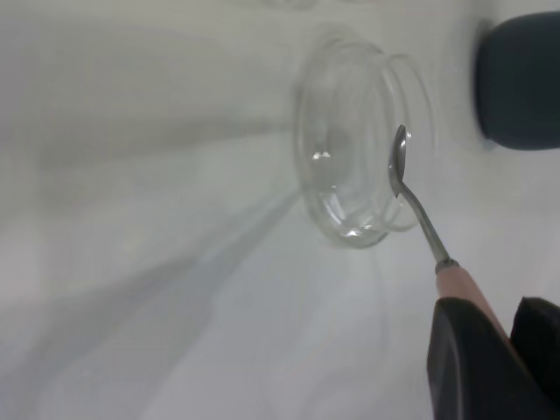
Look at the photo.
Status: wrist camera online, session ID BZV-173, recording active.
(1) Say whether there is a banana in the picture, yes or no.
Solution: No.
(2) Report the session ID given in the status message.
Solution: The session ID is BZV-173.
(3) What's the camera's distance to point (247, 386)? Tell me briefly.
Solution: 18.9 centimeters or so.
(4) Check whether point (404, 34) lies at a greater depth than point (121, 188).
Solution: yes
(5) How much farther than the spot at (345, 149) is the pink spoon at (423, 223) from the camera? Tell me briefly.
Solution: Around 7.3 centimeters deeper.
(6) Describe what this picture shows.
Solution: Dark gripper fingers hold a small metal spoon with a pink handle near a clear round container on a pale surface, with a dark object at the upper right.
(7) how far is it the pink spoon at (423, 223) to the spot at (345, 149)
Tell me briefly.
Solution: I get 9.7 centimeters.
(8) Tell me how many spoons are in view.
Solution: One spoon.
